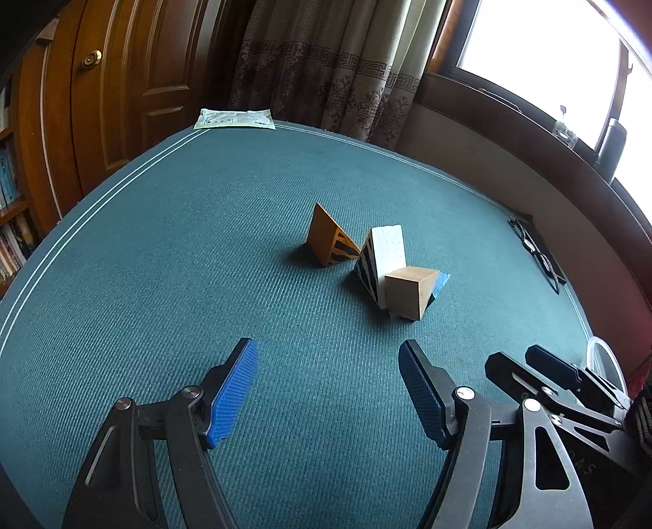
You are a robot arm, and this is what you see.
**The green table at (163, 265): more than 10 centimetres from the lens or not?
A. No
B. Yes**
B

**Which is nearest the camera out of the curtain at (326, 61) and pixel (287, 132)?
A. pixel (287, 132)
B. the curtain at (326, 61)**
A

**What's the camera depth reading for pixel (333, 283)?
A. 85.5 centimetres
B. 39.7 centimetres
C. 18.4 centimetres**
C

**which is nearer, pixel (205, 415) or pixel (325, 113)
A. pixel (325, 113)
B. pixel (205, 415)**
B

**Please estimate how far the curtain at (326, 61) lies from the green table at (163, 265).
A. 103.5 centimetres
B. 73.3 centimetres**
B

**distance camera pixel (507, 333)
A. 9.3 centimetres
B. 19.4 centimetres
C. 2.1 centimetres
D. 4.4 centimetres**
B

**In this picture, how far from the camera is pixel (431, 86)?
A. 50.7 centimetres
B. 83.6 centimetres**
A

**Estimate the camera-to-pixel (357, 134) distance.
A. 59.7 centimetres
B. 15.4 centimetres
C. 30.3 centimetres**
A

